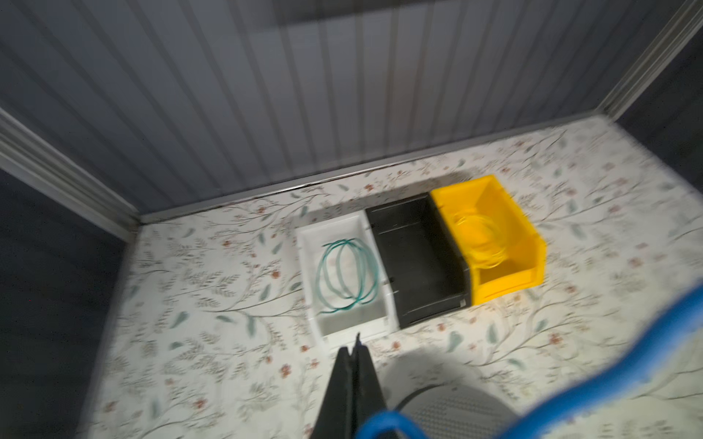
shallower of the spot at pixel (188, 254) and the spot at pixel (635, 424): The spot at pixel (635, 424).
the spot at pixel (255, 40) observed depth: 360mm.
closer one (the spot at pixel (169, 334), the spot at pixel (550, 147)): The spot at pixel (169, 334).
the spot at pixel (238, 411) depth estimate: 355mm.
